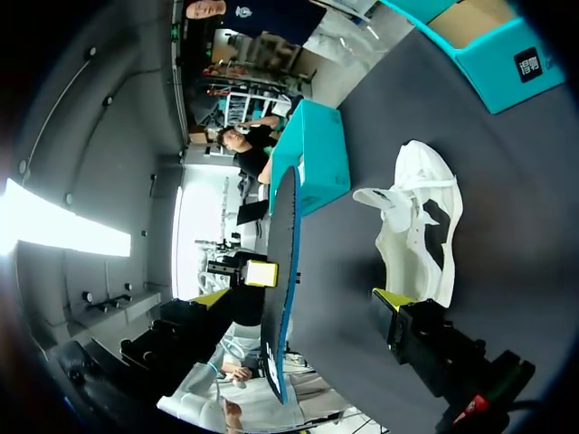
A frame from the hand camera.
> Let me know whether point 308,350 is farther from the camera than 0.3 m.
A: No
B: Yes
B
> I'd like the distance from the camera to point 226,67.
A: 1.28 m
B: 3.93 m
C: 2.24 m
C
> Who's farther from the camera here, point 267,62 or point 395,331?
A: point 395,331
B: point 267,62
B
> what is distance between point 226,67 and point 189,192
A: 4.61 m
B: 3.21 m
B
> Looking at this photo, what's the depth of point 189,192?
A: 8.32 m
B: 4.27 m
B
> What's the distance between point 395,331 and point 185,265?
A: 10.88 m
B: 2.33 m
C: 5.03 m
C
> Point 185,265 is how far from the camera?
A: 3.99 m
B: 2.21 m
A
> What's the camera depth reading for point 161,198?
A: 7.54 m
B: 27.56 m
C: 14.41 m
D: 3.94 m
D
